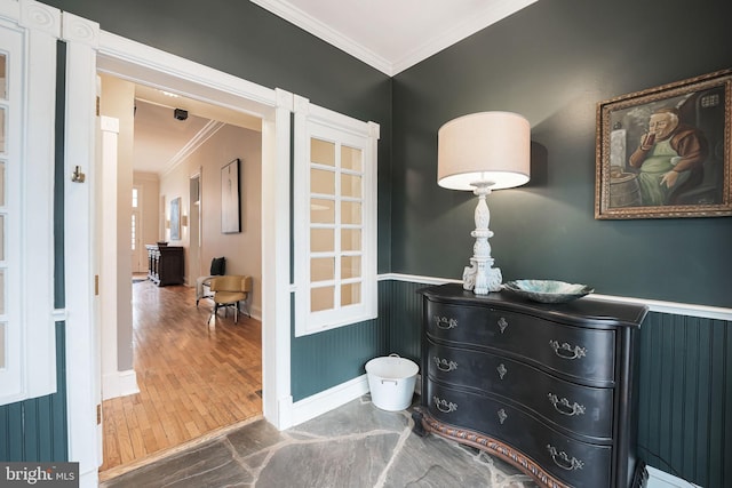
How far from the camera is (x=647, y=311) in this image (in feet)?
5.05

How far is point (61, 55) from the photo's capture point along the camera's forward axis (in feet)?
4.41

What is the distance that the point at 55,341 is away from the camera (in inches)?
53.3

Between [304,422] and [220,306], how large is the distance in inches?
142

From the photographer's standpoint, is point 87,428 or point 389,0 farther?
point 389,0

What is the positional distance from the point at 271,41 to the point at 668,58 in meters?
2.20

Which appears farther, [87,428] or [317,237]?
[317,237]

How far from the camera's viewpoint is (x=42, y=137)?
130 centimetres

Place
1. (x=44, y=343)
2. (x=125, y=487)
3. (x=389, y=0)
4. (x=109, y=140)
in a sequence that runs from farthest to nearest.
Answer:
(x=109, y=140) > (x=389, y=0) > (x=125, y=487) > (x=44, y=343)

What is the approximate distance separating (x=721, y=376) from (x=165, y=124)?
7054mm

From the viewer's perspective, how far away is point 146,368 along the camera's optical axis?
9.91 feet

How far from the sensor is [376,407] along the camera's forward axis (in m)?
2.38

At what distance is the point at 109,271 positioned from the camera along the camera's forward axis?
2428 millimetres

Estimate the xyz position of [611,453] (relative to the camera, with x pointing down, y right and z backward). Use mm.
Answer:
(874, 1025, -1278)

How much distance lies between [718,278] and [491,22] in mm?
1980

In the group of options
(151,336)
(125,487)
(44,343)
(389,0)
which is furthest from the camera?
(151,336)

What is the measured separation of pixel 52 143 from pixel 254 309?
3.76 metres

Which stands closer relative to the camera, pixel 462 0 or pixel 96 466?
pixel 96 466

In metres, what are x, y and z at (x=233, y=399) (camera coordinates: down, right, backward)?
(1.25, -1.06, -2.47)

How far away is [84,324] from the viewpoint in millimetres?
1410

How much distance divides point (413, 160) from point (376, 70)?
2.82ft

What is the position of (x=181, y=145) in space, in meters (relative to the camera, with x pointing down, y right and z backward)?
(-2.22, -4.16, -6.90)

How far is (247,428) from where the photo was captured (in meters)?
2.08
